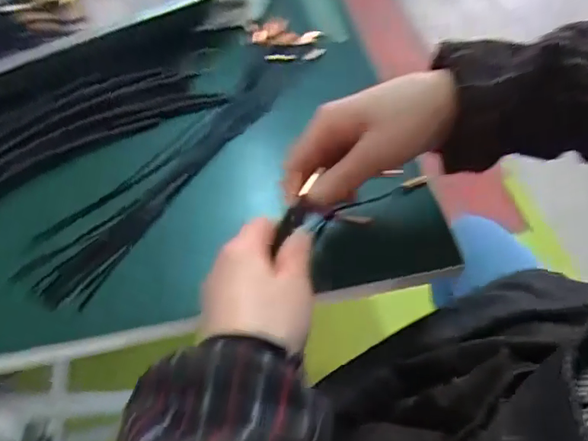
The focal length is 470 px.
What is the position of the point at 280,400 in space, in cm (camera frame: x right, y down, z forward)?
(-0.6, 7.5, 19.6)

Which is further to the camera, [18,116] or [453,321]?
[453,321]

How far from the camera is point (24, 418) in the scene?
67.9 centimetres

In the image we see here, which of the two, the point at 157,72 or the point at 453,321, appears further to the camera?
the point at 453,321

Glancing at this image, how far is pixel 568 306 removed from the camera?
1.739 ft

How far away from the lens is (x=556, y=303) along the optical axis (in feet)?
1.762

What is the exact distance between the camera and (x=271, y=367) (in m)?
0.205

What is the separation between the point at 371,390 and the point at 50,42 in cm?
59.0

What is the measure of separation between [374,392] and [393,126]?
374mm

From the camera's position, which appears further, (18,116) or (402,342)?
(402,342)

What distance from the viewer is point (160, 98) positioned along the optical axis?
19.18 inches

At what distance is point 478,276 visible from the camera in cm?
69.9

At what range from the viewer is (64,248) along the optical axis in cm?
41.8

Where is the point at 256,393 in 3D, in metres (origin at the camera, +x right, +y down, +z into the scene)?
(-0.016, 0.071, 0.194)

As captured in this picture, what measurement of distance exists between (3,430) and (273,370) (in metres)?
0.653

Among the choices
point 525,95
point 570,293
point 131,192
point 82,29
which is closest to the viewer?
point 525,95

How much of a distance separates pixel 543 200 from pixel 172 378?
0.581 metres

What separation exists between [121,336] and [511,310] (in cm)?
43.1

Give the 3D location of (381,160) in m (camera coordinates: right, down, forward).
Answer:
(0.056, -0.038, 0.302)

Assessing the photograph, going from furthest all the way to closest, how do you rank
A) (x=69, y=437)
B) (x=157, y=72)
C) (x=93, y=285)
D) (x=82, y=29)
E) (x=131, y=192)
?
(x=69, y=437)
(x=82, y=29)
(x=157, y=72)
(x=131, y=192)
(x=93, y=285)

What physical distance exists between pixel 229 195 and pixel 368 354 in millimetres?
280

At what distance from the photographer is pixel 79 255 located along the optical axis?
41.5cm

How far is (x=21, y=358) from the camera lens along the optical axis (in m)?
0.351
